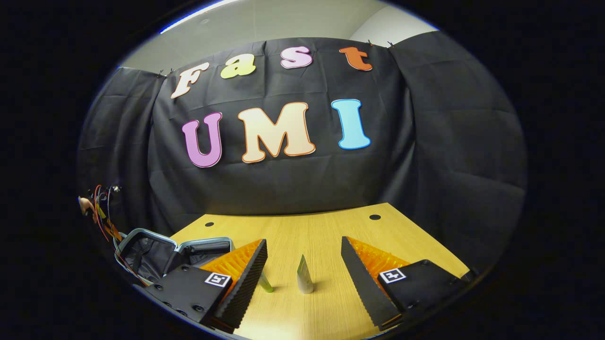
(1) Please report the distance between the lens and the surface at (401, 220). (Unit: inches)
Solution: 23 inches
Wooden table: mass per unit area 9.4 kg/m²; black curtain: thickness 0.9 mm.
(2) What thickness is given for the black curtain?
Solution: The black curtain's thickness is given as 0.9 mm.
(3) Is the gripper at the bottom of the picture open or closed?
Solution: It is open.
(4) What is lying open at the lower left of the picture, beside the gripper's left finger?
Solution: It looks like an open dark zip-up case with a light blue-grey edge.
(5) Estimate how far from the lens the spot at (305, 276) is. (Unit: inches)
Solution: 10 inches
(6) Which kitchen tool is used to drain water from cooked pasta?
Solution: A colander.
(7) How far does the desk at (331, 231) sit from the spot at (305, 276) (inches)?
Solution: 15 inches
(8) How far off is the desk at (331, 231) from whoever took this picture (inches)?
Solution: 24 inches
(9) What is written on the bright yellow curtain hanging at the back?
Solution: The curtain is black; it says "Fast UMI".
